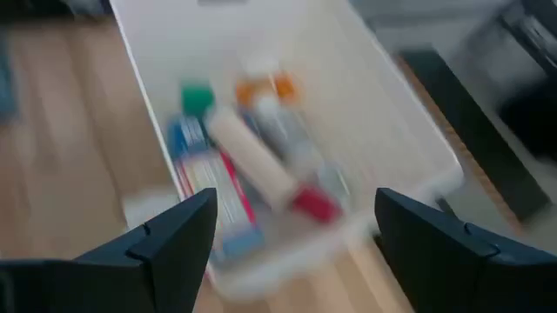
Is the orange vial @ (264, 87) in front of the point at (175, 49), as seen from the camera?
No.
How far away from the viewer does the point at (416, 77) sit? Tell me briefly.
208.6 centimetres, roughly.
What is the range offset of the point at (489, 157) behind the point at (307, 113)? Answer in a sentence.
The point at (489, 157) is farther by 139.5 centimetres.
